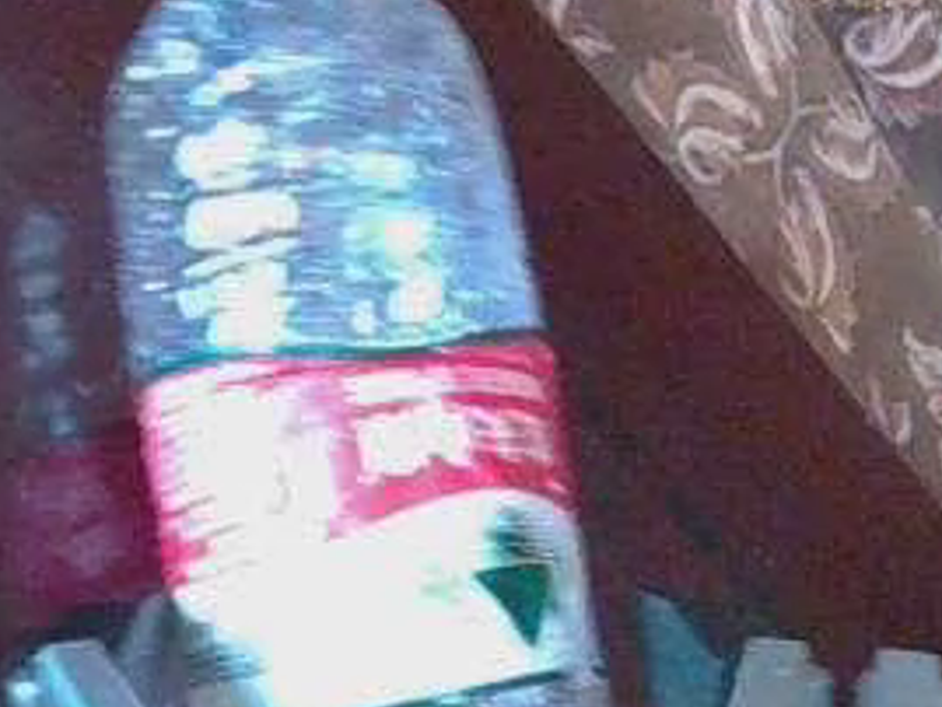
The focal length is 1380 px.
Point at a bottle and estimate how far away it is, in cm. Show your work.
Pixel: (341, 362)
Edge pixels: (137, 396), (541, 328)
Span in the image = sqrt((541 - 137)^2 + (396 - 328)^2) = 410 px
Real span: about 6.3 cm
Distance = focal length * real span / span in the image = 1380 * 6.3 / 410 = 21.2 cm
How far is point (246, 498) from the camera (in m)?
0.193
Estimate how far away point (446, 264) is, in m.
0.206
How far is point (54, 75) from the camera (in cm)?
24.4
